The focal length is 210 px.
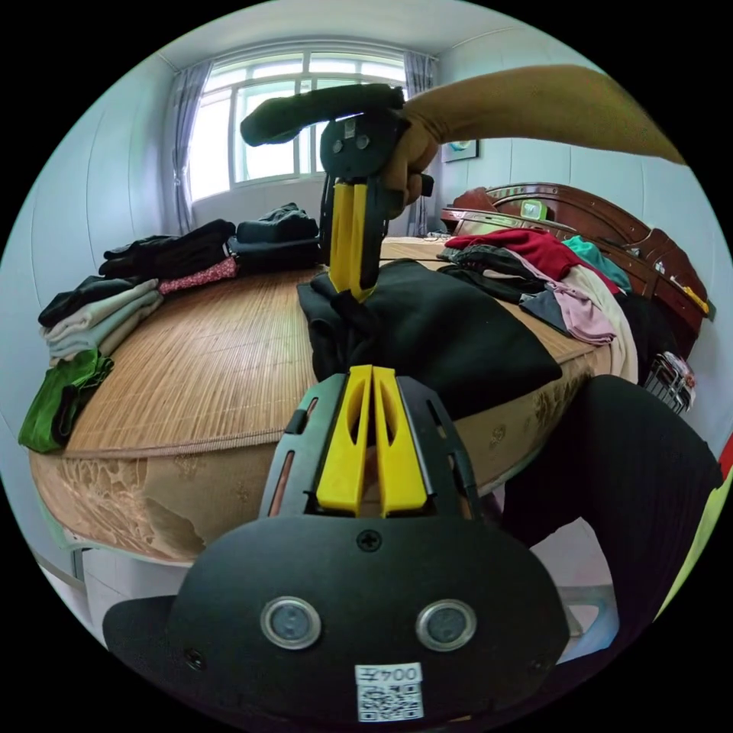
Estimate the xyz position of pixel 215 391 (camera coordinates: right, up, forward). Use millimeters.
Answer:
(-224, -26, 266)

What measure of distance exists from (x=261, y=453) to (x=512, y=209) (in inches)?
100.21

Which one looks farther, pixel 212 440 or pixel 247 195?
pixel 247 195

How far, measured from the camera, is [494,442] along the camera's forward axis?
282mm

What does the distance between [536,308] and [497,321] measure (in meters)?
0.385

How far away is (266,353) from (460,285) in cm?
36.4

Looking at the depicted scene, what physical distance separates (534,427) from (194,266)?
3.964 ft

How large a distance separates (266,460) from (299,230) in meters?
0.858

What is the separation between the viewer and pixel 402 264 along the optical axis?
54.0 cm

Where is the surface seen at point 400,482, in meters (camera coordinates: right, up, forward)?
(0.010, -0.037, 0.066)

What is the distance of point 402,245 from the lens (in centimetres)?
147.1

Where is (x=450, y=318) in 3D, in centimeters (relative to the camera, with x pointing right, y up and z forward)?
(11.6, 7.9, 29.4)

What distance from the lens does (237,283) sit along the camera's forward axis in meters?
0.727

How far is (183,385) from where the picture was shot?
27.0 cm

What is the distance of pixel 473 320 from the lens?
0.978 feet

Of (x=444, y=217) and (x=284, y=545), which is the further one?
(x=444, y=217)

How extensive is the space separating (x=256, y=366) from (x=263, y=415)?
0.111 meters

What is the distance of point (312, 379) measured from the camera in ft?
0.960

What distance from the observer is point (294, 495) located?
0.060 m

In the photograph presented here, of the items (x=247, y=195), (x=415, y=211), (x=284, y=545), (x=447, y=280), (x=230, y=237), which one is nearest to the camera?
(x=284, y=545)

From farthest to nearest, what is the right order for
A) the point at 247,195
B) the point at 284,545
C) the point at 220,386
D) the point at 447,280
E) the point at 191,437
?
the point at 247,195
the point at 447,280
the point at 220,386
the point at 191,437
the point at 284,545

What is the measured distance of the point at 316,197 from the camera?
2128 mm

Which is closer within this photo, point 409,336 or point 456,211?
point 409,336
